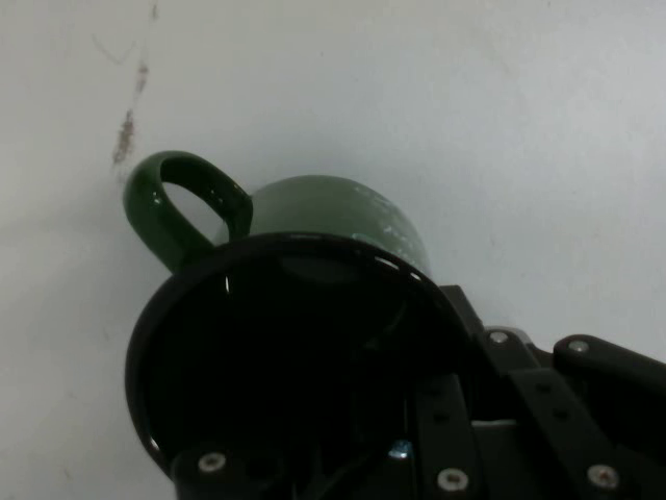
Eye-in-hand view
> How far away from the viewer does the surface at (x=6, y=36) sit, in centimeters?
24.1 centimeters.
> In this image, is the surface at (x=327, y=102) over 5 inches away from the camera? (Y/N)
Y.
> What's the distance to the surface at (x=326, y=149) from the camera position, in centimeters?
24.3 centimeters.
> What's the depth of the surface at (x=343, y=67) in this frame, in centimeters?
23.8 centimeters.
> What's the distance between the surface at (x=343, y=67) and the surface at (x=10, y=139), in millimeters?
132 millimeters.
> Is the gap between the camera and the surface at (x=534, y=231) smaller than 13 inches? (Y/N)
Y.
